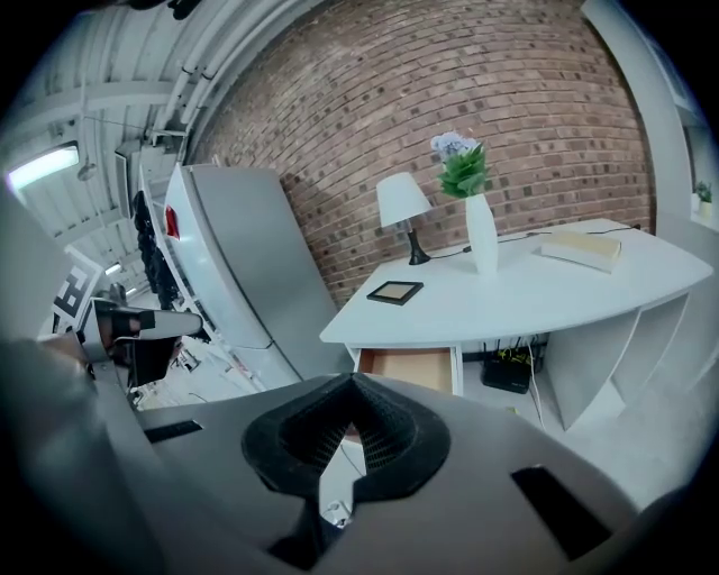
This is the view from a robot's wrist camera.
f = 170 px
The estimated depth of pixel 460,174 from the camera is 302 mm.
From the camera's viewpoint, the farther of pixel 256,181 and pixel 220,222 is pixel 256,181.
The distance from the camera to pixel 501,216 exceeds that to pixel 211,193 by 87 mm.
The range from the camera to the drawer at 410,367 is 503 mm.
